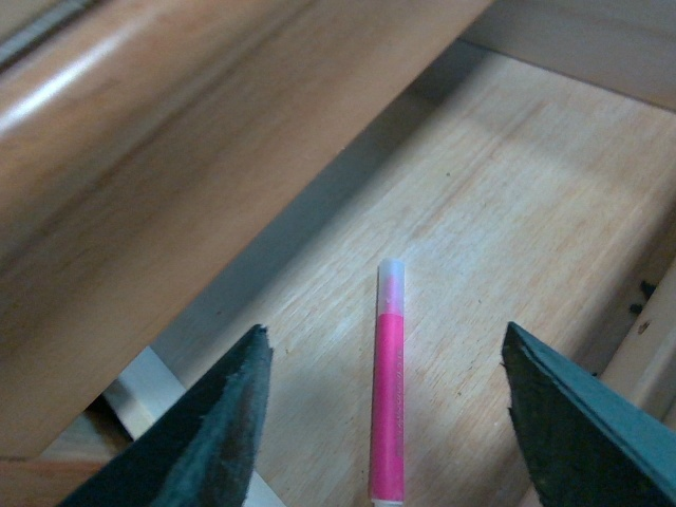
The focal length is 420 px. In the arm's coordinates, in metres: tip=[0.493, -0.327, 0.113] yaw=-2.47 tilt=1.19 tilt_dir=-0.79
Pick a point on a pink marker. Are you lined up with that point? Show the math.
Pink marker: at (388, 369)
Spot straight below the gripper: (429, 465)
Offset right in the image ≈ -0.015 m
Offset up in the image ≈ 0.047 m
Image right, in the arm's axes = (cos(yaw), sin(yaw)) = (cos(-2.47), sin(-2.47)) = (-0.783, -0.622)
Image up, in the arm's axes = (-sin(yaw), cos(yaw)) = (0.622, -0.783)
Move = offset right × image right + offset up × image up = -0.015 × (-0.783, -0.622) + 0.047 × (0.622, -0.783) = (0.041, -0.027) m
Target = tip + move = (0.493, -0.327) + (0.041, -0.027) = (0.534, -0.354) m
Length of the move = √(0.041² + (-0.027)²) = 0.049 m
Lined up (within 0.02 m)? 0.049 ≥ 0.02, so no
